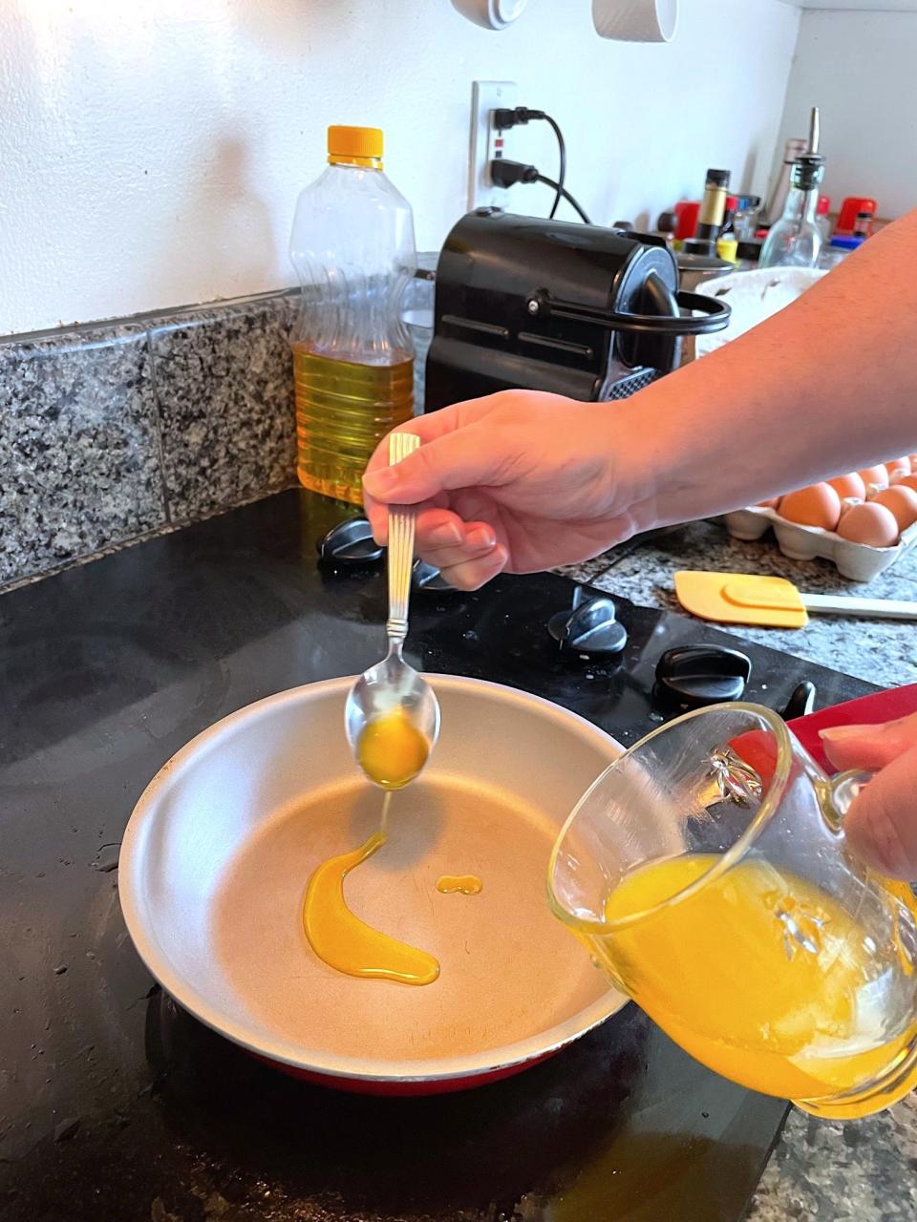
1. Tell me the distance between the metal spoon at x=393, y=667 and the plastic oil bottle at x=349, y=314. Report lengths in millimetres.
About 386 mm
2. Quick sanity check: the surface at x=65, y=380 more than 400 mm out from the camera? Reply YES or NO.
YES
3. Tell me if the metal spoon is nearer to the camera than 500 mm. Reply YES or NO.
NO
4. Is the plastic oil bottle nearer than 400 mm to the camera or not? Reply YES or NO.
NO
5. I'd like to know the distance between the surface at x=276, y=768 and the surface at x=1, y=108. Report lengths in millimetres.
About 382 mm
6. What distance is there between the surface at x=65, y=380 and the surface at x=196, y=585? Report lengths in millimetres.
About 144 mm
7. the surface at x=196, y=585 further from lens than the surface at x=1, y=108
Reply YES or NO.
YES
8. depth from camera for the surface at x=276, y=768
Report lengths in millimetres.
About 675 mm
